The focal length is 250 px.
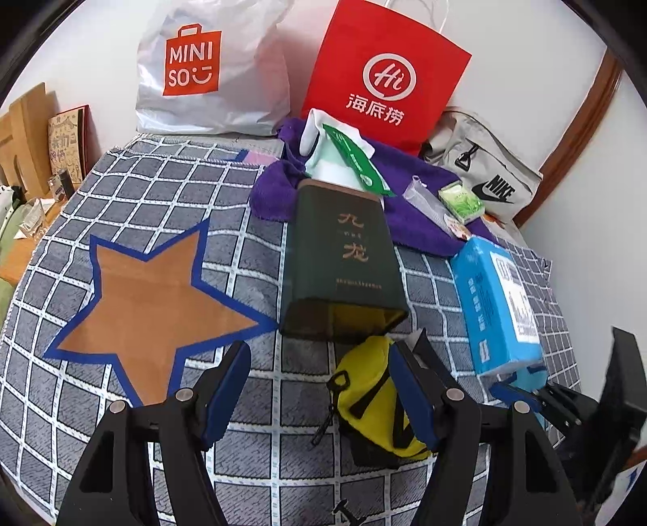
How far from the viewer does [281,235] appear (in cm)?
24.0

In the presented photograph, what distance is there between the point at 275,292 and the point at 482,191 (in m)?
0.477

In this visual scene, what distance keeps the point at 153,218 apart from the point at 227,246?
0.091 m

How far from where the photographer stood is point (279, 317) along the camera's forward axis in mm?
188

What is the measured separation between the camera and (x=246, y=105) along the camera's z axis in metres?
0.271

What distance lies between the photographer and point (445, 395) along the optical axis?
0.233ft

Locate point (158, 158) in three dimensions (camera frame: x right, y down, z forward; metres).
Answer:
(-0.210, -0.160, 0.244)

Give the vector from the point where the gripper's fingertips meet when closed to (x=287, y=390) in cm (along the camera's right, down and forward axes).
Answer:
(-2.2, 4.2, 3.1)

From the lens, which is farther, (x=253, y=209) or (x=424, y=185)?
(x=424, y=185)

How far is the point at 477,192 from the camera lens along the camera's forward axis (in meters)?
0.421

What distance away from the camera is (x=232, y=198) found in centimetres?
24.4

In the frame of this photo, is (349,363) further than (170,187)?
No

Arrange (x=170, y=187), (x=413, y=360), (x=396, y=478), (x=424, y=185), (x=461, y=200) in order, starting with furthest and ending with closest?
(x=424, y=185) → (x=461, y=200) → (x=170, y=187) → (x=396, y=478) → (x=413, y=360)

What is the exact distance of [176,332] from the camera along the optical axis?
15.7cm

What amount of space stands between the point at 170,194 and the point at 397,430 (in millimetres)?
308

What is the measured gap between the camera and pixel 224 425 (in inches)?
2.87

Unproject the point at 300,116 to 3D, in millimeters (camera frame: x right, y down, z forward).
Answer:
(-33, -285, 361)

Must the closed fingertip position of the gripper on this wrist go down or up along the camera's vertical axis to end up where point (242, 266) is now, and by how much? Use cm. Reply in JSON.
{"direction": "up", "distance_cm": 4.7}

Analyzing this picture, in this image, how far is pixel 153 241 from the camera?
189 millimetres

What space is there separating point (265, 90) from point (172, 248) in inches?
9.87

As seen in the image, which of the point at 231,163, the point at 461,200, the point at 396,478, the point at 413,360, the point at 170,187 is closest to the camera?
the point at 413,360

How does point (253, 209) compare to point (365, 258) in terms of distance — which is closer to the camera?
point (365, 258)

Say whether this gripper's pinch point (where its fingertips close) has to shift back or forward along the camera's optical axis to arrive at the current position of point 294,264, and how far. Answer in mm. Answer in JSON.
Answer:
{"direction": "forward", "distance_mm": 24}

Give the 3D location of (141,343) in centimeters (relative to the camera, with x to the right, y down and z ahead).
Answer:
(-12.9, 4.5, 14.3)

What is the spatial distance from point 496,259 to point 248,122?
0.378m

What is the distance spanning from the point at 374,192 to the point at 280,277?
0.137 m

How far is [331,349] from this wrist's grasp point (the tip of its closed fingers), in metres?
0.063
